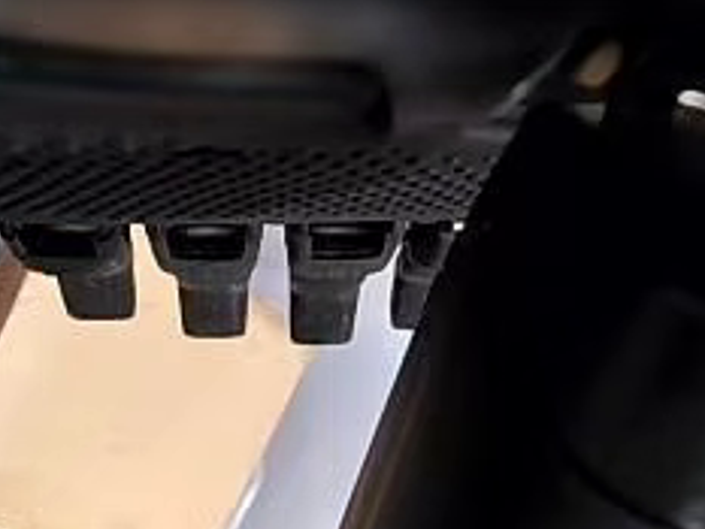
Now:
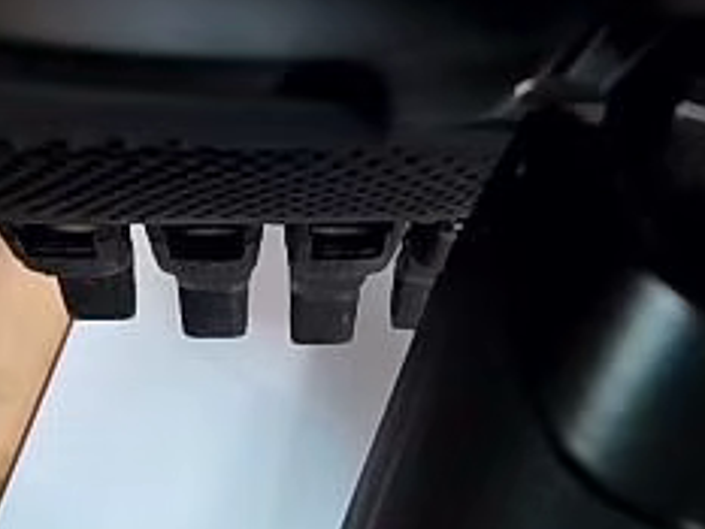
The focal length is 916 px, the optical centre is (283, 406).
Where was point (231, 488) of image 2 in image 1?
out of view
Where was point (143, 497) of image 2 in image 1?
out of view
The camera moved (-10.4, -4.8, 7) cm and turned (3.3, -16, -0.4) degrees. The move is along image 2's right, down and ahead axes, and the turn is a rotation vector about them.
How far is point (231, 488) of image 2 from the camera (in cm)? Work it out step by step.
Same point in image 1: out of view, so can't triangulate
Depth ≈ 32.6 cm
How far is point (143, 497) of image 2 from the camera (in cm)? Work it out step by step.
Same point in image 1: out of view, so can't triangulate
Depth ≈ 36.2 cm
